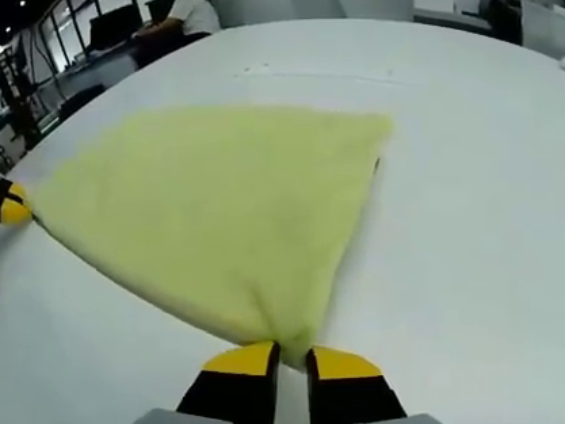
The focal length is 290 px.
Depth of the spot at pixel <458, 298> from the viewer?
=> Close to 123 millimeters.
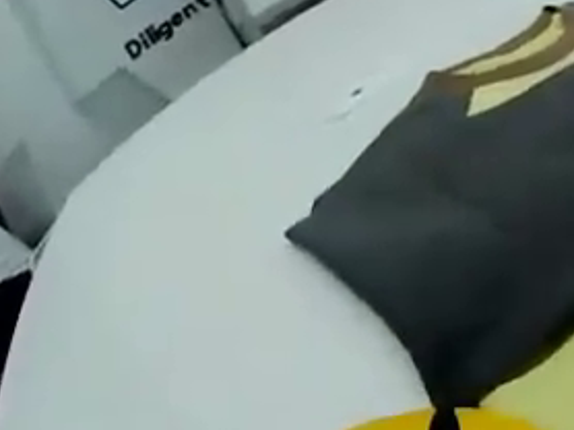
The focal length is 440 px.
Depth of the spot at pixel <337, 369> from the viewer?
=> Close to 153 millimeters.
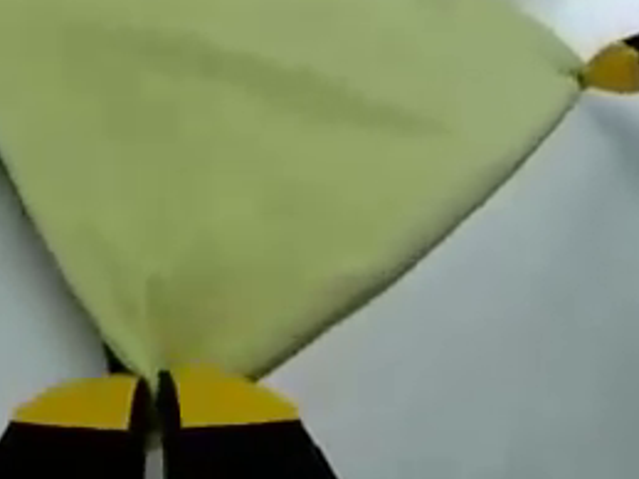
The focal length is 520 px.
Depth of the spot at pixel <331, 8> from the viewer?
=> Close to 246 millimeters.
